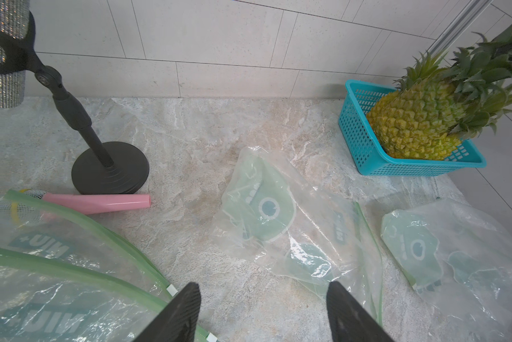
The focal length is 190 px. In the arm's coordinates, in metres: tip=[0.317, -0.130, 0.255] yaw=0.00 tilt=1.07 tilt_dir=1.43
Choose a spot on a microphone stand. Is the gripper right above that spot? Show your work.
Microphone stand: at (109, 174)
Where the gripper would land: (225, 305)
Offset right in the image ≈ -0.216 m
Offset up in the image ≈ 0.176 m
Image right, in the arm's axes = (cos(yaw), sin(yaw)) = (cos(0.00), sin(0.00)) = (1.000, 0.000)
Image up, in the arm's axes = (-sin(yaw), cos(yaw)) = (0.000, 1.000)
Move = offset right × image right + offset up × image up = -0.216 × (1.000, 0.000) + 0.176 × (0.000, 1.000) = (-0.216, 0.176) m
Goal = tip + move = (0.317, -0.130) + (-0.216, 0.176) = (0.101, 0.046) m
Distance to move = √((-0.216)² + 0.176²) = 0.279 m
Lined up (within 0.02 m)? 0.279 ≥ 0.02, so no
